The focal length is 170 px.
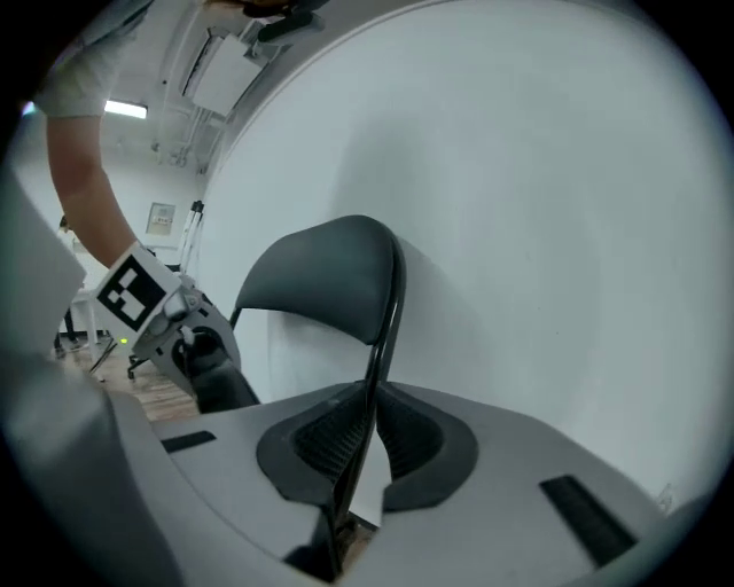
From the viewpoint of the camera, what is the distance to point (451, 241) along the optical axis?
0.792 ft

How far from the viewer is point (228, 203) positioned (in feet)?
3.053

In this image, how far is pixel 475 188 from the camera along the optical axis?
21.8 centimetres

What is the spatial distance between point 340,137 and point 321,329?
0.506 meters

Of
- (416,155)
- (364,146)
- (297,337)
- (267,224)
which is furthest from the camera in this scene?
(267,224)

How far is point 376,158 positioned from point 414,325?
1.114 ft

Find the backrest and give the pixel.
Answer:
(326, 275)

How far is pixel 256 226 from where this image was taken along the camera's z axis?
0.607 meters

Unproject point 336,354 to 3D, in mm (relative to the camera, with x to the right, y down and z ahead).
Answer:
(-74, 136, 372)

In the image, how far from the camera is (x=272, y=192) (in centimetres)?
54.6

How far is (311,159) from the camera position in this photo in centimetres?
42.5

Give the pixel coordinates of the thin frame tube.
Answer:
(393,326)

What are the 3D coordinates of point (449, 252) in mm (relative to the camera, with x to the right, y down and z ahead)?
(119, -62, 243)

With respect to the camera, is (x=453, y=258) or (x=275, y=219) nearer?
(x=453, y=258)

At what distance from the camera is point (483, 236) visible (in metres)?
0.217

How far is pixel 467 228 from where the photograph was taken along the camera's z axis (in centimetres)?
22.8

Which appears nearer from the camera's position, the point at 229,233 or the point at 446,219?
the point at 446,219

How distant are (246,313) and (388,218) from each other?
0.672m

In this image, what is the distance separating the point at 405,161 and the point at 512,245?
23.8 cm
